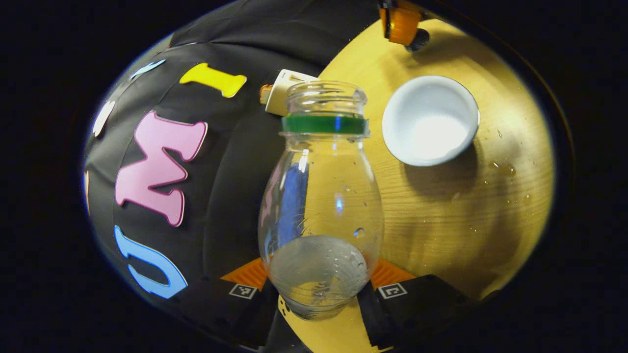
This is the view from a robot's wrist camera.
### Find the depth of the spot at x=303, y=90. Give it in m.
Approximately 0.063 m

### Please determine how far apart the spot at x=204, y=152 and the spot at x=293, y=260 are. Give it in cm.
Approximately 47.9 cm

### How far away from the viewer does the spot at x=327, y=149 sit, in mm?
Approximately 65 mm

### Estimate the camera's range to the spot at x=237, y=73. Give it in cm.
Approximately 40.0 cm

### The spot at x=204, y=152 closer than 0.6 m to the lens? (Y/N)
Y

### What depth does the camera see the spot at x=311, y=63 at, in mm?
Approximately 483 mm

